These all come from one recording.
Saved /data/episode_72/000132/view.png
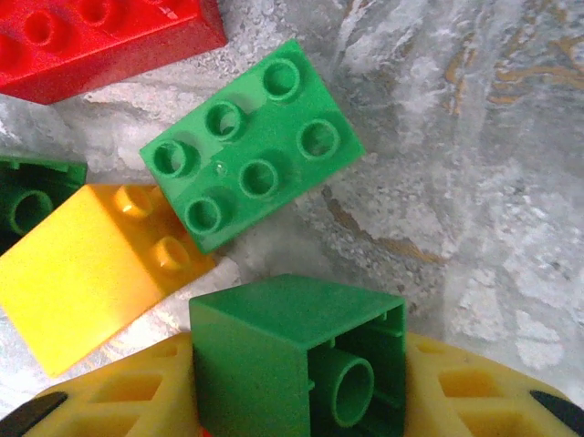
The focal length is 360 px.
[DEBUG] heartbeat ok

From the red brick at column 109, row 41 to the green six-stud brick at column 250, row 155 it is 2 inches.
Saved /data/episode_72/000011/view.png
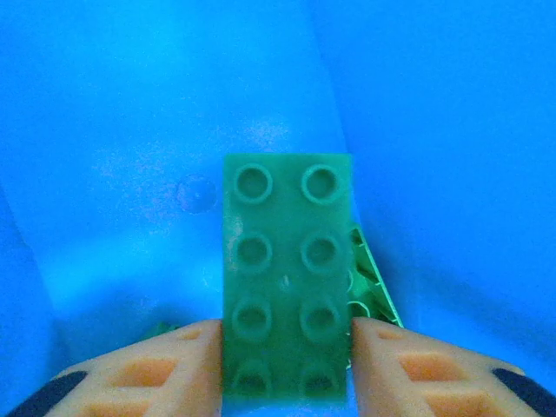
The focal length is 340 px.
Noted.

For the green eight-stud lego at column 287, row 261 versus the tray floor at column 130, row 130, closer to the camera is the green eight-stud lego.
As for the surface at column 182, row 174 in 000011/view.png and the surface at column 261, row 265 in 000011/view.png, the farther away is the surface at column 182, row 174 in 000011/view.png.
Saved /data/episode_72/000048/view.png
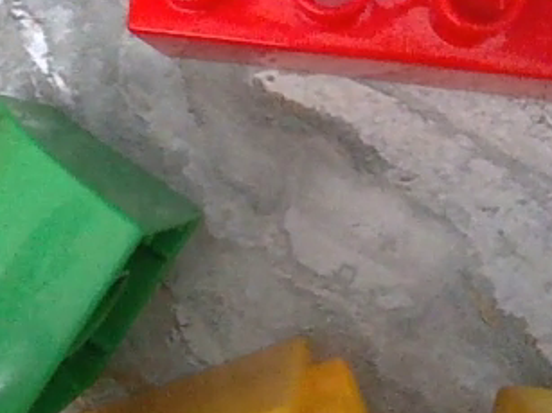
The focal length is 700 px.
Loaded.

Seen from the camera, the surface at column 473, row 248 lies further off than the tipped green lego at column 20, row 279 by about 1 inch.
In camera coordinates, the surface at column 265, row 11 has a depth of 3 inches.
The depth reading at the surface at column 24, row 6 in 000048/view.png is 4 inches.
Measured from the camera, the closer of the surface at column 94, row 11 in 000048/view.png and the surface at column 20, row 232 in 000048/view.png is the surface at column 20, row 232 in 000048/view.png.
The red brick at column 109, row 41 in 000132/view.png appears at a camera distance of 4 inches.
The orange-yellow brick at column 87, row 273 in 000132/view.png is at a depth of 3 inches.
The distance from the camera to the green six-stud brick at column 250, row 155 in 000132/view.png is 3 inches.
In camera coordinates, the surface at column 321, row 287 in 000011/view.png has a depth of 3 inches.
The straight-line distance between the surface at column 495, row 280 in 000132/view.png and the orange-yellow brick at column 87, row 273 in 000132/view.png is 4 inches.
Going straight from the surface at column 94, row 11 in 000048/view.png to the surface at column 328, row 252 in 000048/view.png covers 2 inches.
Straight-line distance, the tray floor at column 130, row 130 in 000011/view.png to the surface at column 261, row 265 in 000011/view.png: 3 inches.
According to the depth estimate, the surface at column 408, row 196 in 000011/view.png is 4 inches from the camera.
